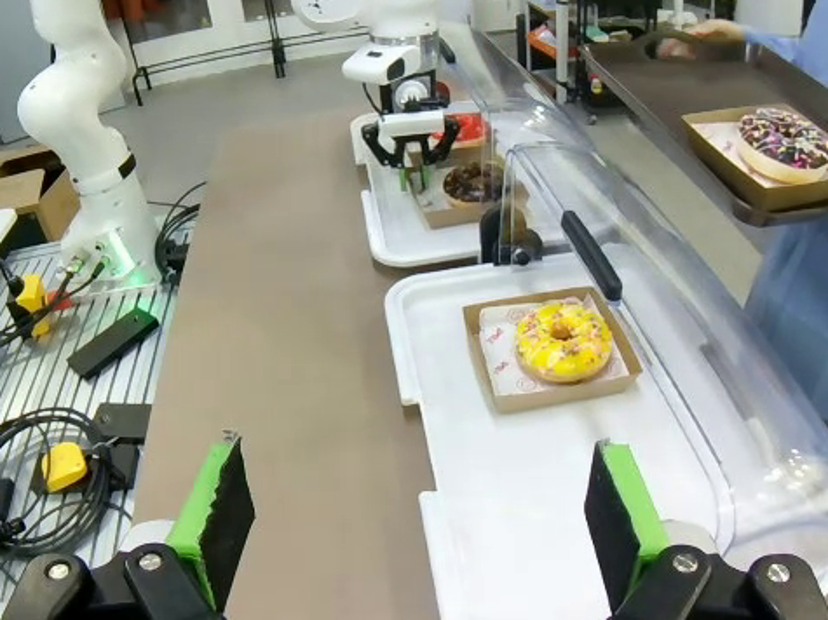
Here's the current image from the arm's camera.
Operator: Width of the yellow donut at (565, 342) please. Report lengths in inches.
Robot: 3.6 in.
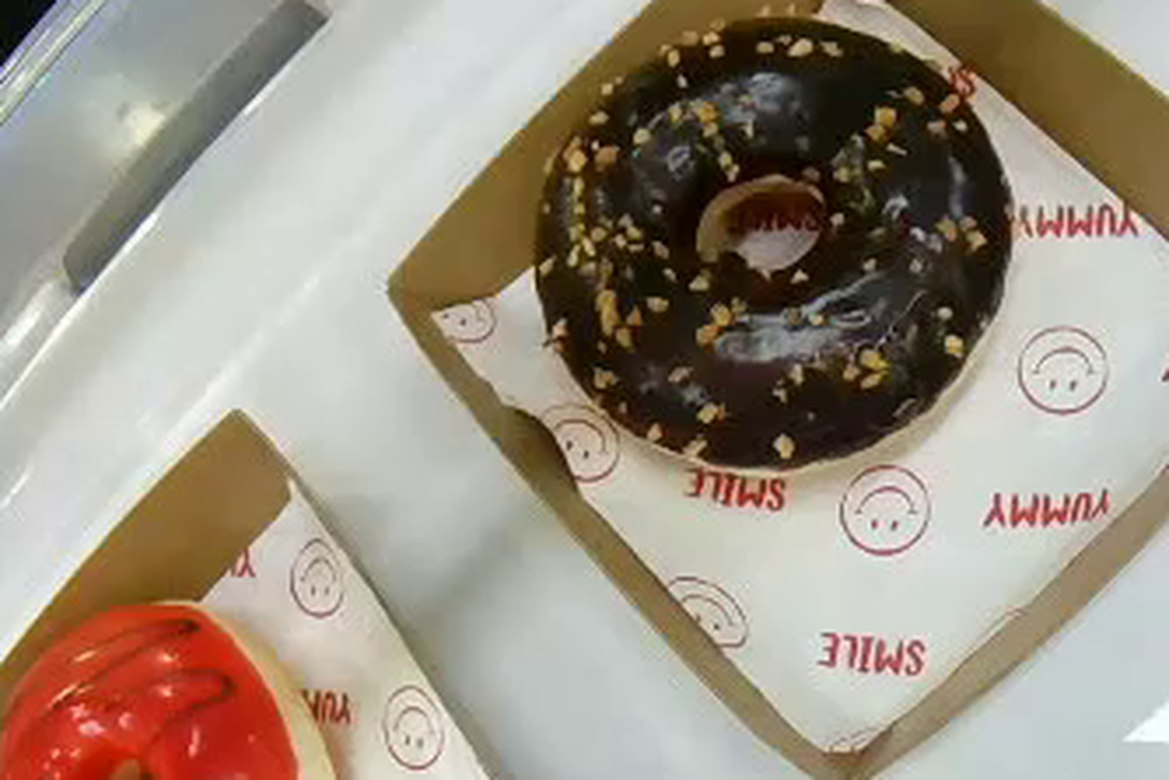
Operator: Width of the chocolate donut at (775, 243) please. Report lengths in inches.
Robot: 3.5 in.
